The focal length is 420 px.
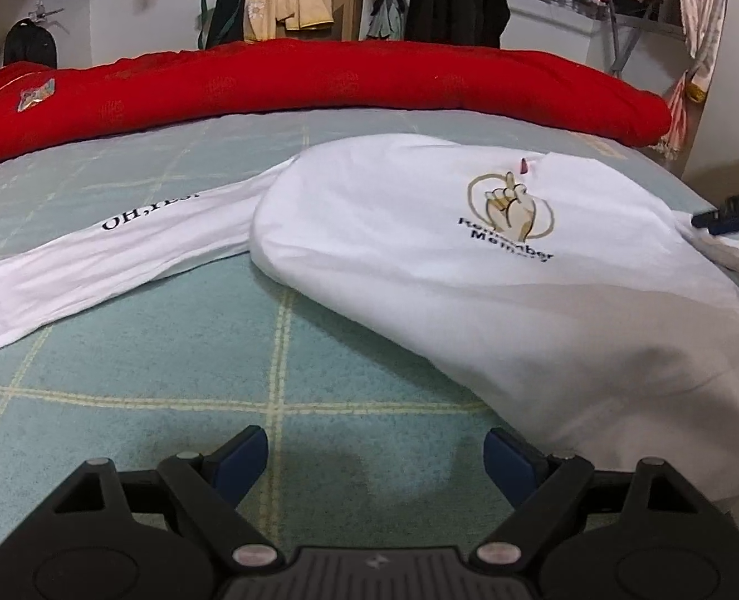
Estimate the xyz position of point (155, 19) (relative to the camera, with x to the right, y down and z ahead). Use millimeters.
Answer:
(-1182, -1587, 1672)

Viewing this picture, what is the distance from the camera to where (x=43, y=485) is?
0.425 feet

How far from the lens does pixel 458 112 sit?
0.70 meters

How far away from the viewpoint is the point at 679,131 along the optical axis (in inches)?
56.05

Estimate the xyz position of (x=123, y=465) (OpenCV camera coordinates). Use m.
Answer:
(-0.107, 0.068, 0.145)

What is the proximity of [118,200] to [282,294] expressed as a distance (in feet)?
0.85

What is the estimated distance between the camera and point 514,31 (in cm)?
197.4

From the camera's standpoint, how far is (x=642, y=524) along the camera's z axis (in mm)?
56

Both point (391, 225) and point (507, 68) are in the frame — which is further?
point (507, 68)

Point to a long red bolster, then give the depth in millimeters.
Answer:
(298, 88), 612 millimeters

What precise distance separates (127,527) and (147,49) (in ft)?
8.38

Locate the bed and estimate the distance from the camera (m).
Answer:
(102, 405), 0.169 m

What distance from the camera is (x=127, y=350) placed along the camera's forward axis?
199 millimetres

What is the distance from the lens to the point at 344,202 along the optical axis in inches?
9.67

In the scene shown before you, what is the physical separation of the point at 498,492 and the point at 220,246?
22.4 cm

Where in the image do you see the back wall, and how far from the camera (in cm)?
(150, 18), 166.2 cm

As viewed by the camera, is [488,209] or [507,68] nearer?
[488,209]

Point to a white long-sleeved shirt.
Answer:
(437,271)

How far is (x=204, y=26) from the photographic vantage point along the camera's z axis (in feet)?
4.81

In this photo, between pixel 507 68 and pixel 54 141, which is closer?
pixel 54 141

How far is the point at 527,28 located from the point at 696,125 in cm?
117.5
